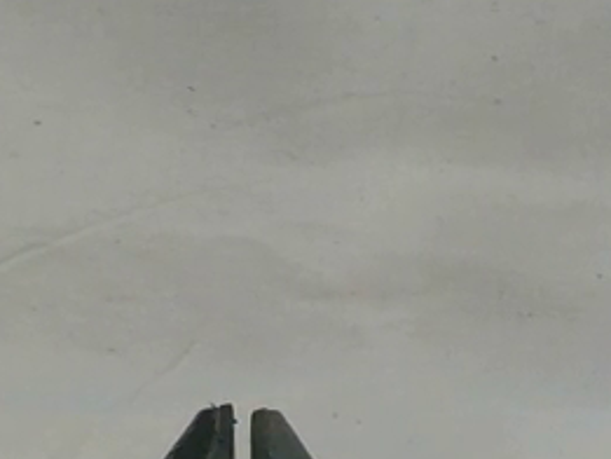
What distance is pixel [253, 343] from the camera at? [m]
0.224 meters
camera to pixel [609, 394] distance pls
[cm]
22.1 centimeters
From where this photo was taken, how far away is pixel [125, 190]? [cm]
20.3 centimeters
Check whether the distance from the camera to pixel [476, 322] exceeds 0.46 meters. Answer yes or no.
no
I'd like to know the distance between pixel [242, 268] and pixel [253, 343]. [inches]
0.9 inches
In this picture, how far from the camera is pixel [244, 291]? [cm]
21.5 centimeters
